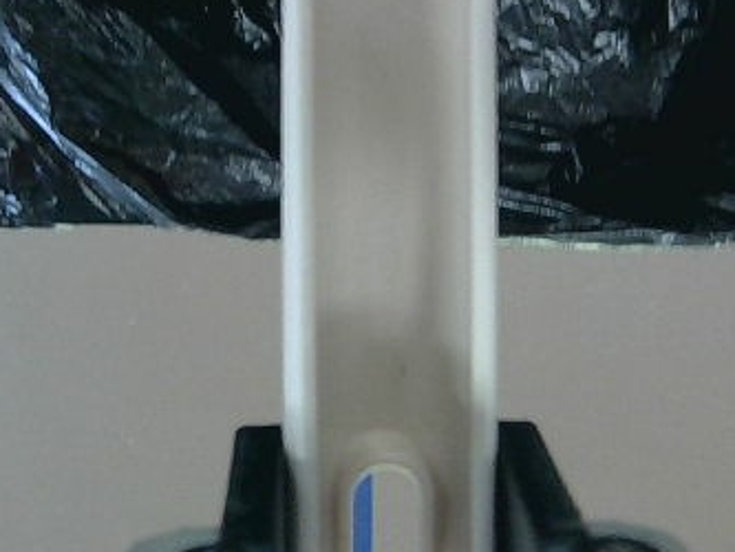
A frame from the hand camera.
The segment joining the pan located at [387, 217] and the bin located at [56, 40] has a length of 23.7 cm.
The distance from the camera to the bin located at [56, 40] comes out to 34.8 cm.
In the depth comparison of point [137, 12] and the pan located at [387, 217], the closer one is the pan located at [387, 217].
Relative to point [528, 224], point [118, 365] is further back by 11.1 cm.
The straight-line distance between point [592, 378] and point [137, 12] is 28.2 cm.
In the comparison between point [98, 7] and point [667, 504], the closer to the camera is point [98, 7].
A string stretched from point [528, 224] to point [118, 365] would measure 22.3 cm.
